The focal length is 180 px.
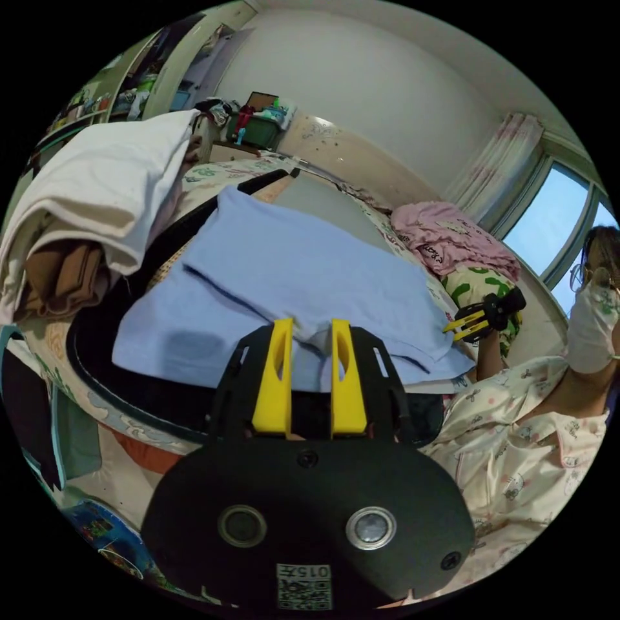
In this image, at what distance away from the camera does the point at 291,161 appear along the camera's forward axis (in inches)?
58.74

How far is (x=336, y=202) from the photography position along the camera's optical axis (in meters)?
0.879

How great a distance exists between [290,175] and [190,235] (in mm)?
1028

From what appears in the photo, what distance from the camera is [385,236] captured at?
0.862 meters

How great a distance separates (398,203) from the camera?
1.943 meters

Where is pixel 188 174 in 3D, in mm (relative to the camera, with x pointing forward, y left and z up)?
(445, 445, 515)

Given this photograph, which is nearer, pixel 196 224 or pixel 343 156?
pixel 196 224

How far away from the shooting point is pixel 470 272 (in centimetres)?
77.6

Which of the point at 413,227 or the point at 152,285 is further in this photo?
the point at 413,227

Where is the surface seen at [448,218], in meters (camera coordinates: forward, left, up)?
(1.078, -1.087, 0.776)

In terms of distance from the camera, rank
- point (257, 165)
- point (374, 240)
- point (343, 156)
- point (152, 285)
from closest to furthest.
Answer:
point (152, 285) < point (374, 240) < point (257, 165) < point (343, 156)

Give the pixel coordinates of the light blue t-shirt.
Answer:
[290, 278]

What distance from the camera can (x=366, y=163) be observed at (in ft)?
5.462

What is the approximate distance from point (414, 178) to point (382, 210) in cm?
93.2

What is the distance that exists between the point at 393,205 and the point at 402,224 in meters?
1.170

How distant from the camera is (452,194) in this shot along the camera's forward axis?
1.552 meters

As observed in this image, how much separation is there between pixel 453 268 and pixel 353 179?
1697 millimetres

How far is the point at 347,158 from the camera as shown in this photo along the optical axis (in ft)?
5.386
